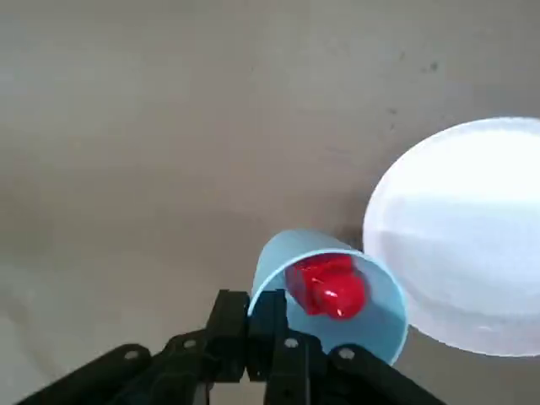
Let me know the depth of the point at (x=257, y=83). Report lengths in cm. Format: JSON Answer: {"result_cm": 30.6}
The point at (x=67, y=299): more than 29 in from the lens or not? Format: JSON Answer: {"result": false}
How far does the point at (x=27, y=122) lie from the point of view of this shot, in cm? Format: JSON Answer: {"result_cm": 45.7}
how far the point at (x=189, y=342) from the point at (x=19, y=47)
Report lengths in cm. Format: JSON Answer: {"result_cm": 51.4}
